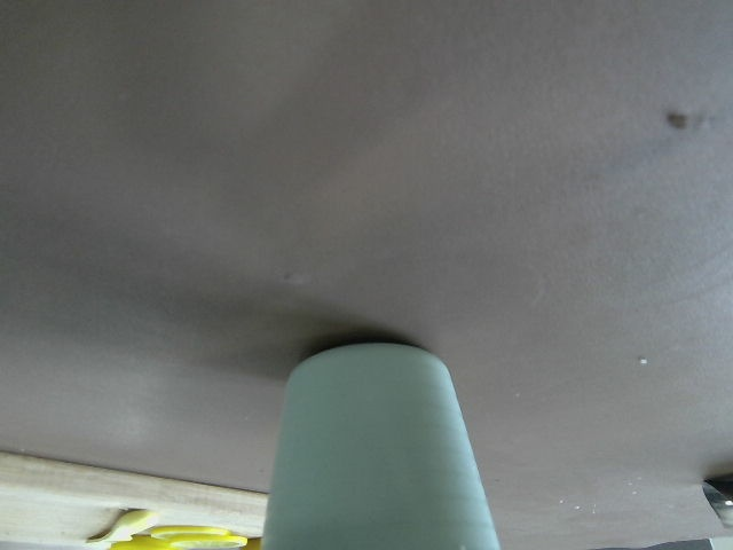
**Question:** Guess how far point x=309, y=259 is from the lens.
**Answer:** 13.4 centimetres

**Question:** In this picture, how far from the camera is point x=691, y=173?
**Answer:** 10.9 centimetres

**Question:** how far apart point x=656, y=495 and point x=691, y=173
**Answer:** 39.3 centimetres

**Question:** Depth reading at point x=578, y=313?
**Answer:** 15.9 centimetres

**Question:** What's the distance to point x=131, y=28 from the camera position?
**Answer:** 8.1 centimetres

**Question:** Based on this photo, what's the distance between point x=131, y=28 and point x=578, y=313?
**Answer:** 13.6 centimetres

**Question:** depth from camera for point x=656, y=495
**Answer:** 41.2 centimetres

